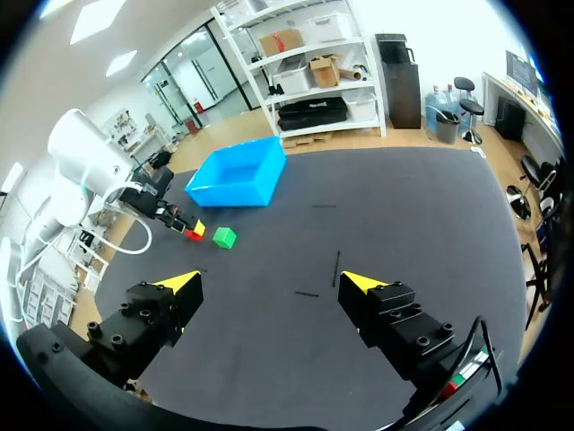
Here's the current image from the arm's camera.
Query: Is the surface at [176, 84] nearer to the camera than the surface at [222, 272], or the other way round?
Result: The surface at [222, 272].
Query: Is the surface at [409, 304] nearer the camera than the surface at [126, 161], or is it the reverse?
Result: The surface at [409, 304].
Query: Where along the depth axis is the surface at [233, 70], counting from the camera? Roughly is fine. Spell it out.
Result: One hundred fifteen inches.
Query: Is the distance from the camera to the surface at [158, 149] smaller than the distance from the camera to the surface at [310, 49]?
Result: No.
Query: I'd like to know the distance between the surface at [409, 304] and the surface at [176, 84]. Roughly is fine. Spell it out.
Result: One hundred ninety inches.
